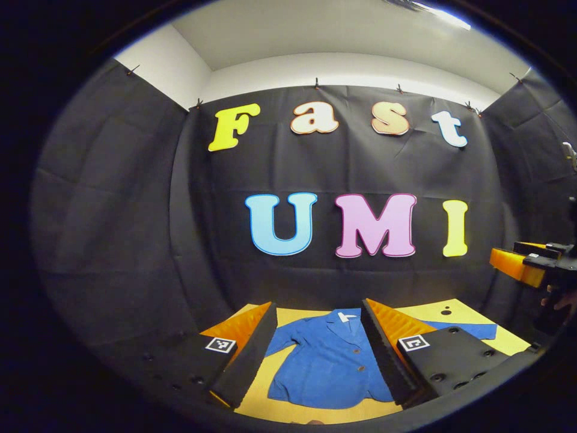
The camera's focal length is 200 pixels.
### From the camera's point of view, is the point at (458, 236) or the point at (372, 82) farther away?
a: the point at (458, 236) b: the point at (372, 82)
b

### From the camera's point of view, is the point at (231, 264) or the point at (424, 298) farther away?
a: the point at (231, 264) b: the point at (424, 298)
a

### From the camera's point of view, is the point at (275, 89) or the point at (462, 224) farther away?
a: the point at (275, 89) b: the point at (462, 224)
a

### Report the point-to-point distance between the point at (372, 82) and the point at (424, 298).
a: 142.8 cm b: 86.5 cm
a

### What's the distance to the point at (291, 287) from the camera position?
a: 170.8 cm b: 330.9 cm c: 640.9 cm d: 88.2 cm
d

